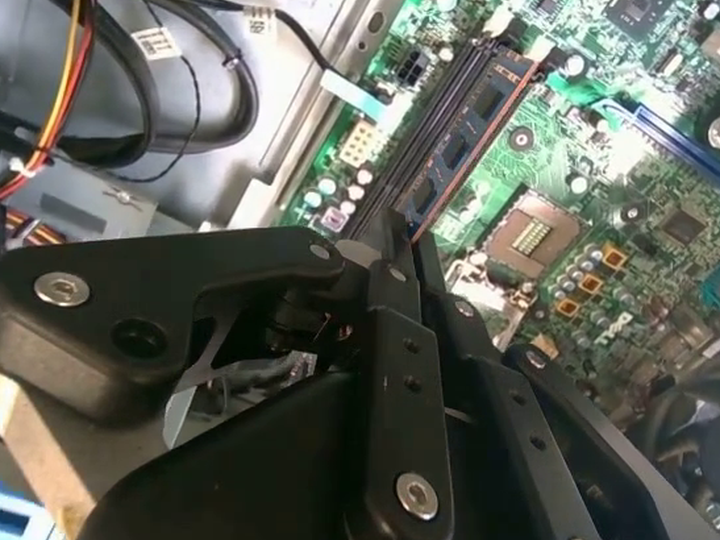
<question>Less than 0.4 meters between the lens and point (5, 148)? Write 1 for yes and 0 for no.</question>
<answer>1</answer>
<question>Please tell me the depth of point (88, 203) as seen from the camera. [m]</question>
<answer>approx. 0.216 meters</answer>
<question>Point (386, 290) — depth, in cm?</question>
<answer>approx. 11.2 centimeters</answer>
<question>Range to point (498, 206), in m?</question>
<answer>approx. 0.262 meters</answer>
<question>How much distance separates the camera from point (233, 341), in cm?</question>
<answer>approx. 10.1 centimeters</answer>
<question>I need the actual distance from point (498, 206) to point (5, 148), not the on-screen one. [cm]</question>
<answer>approx. 21.6 centimeters</answer>
